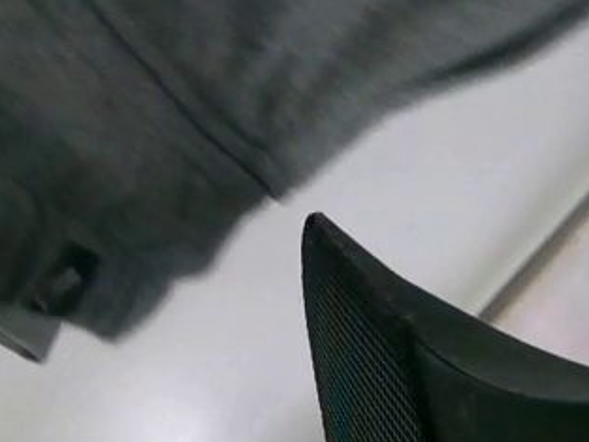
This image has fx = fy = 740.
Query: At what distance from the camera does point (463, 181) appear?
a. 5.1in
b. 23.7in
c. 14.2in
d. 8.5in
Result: c. 14.2in
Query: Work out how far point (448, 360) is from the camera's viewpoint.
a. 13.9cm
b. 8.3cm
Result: b. 8.3cm
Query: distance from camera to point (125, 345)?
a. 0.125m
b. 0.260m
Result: b. 0.260m
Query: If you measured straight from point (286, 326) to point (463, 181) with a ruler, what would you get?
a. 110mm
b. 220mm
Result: a. 110mm
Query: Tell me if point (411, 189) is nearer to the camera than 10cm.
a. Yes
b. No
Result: b. No
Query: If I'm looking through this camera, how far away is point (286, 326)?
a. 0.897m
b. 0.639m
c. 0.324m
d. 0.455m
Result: c. 0.324m
